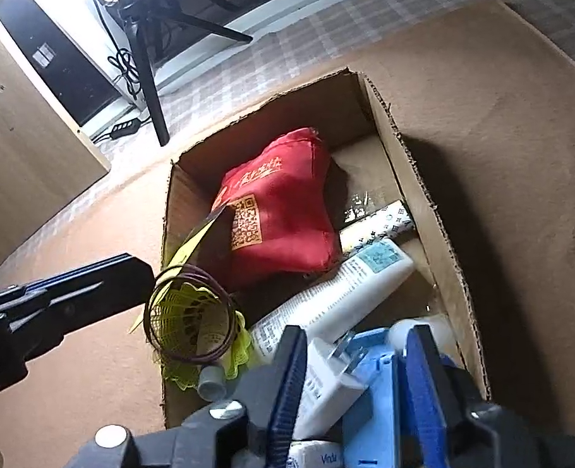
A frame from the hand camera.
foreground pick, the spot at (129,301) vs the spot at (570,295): the spot at (129,301)
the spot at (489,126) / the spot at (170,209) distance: 25.3 centimeters
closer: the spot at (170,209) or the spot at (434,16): the spot at (170,209)
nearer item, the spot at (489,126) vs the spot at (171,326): the spot at (171,326)
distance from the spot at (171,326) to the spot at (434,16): 40.4 centimeters
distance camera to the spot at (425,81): 31.7 centimeters
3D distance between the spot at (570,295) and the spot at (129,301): 23.1 centimeters
